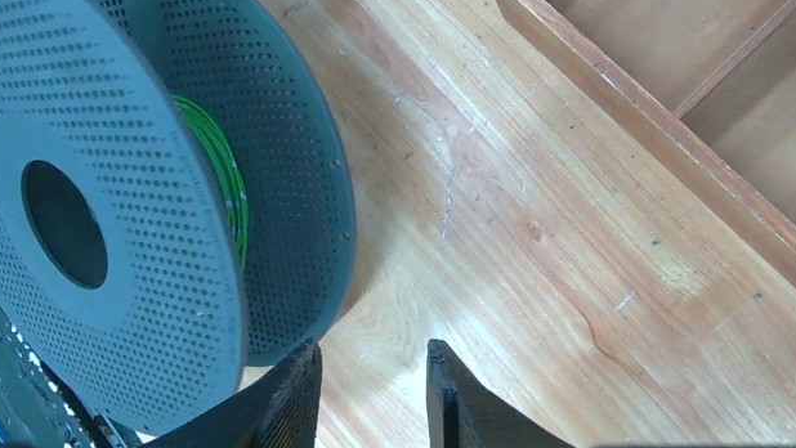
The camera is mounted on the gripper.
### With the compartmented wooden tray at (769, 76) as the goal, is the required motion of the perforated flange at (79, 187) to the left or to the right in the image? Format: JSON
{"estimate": "right"}

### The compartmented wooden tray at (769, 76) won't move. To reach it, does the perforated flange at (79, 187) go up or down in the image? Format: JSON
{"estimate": "up"}

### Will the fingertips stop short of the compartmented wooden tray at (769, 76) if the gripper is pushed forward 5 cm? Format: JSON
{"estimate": true}

